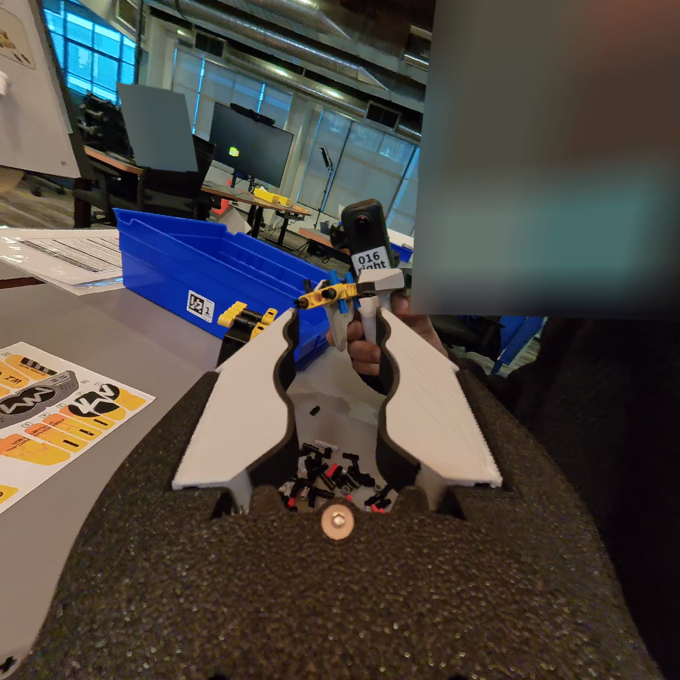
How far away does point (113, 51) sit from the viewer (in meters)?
4.967

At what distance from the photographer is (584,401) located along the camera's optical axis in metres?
0.227

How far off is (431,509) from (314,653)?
3.8 cm

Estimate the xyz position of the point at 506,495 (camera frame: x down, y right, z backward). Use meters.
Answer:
(0.033, 0.035, -0.060)

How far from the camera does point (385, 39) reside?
3.586 metres

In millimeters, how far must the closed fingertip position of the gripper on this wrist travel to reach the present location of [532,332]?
2232

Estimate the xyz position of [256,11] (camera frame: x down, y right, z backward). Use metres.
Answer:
(-4.420, -1.126, -3.835)

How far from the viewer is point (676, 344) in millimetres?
183

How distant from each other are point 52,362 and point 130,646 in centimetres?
30.3

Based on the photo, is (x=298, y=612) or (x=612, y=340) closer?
(x=298, y=612)

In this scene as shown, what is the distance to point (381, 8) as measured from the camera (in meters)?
3.476

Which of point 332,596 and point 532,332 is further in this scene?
point 532,332

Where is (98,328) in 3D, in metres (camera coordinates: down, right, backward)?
(-0.013, -0.260, -0.307)

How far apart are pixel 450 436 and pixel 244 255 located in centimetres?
54.9

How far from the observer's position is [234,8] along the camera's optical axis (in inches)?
164.59

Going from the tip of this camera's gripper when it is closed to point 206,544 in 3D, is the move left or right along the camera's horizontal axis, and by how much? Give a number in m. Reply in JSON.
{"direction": "left", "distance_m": 0.023}

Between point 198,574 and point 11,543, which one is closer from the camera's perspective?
point 198,574

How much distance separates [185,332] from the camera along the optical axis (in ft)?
1.189

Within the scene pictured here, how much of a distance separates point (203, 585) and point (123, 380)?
27.6 cm

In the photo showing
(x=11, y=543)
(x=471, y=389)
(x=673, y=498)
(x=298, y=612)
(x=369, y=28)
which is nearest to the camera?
(x=298, y=612)

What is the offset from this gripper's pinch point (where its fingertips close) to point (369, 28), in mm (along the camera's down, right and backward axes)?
(-3882, 370, -3420)

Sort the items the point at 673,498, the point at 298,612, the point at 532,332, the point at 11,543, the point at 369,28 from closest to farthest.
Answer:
the point at 298,612, the point at 11,543, the point at 673,498, the point at 532,332, the point at 369,28

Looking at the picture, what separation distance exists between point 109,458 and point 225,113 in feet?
20.101

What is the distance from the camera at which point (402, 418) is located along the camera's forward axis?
7.7 centimetres

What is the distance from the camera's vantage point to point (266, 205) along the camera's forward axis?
131.29 inches

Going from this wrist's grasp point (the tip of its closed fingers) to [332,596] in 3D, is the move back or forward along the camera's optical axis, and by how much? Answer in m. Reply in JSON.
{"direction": "back", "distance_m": 0.110}

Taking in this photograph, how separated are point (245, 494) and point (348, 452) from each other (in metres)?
0.235
